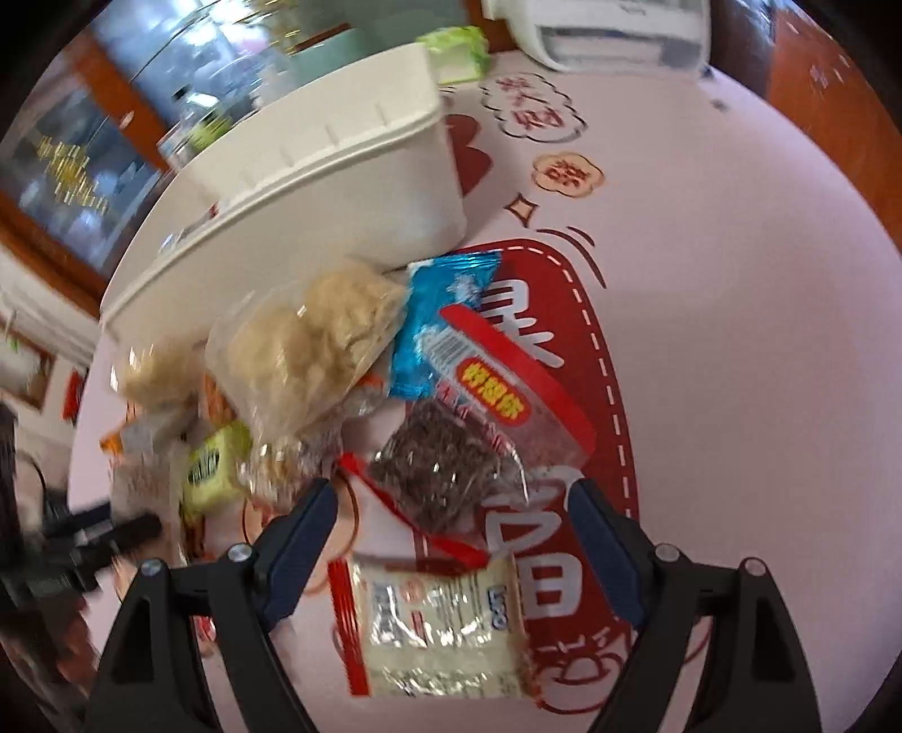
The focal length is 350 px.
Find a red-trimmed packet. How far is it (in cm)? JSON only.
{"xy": [418, 635], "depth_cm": 10.8}
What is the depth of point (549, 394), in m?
0.124
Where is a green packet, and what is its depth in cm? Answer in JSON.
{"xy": [211, 482], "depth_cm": 15.8}
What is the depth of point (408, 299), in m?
0.152
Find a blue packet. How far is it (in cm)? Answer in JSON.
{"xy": [452, 278], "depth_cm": 15.3}
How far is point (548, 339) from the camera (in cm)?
15.6
